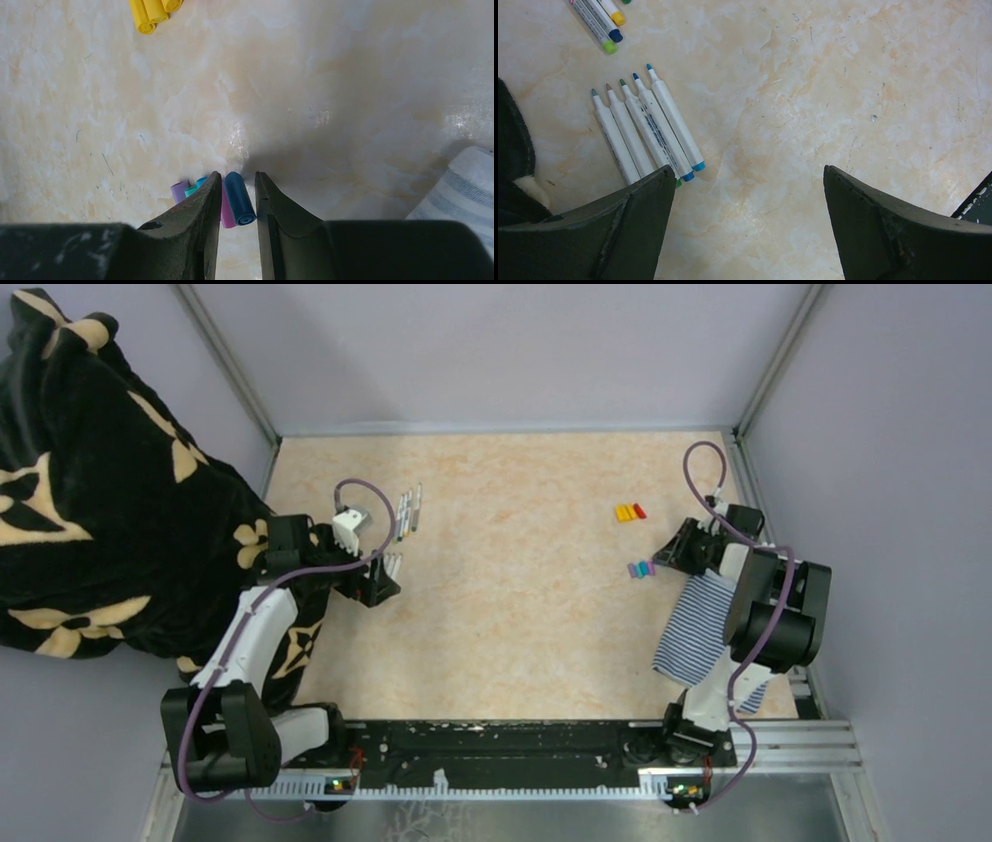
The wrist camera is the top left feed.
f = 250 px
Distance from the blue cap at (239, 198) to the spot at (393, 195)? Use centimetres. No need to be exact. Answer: 8 cm
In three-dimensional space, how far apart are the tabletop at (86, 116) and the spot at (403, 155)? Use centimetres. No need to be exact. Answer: 26 cm
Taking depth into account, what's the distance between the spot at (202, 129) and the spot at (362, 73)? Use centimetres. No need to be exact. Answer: 10 cm
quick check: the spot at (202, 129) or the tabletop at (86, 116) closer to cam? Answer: the spot at (202, 129)
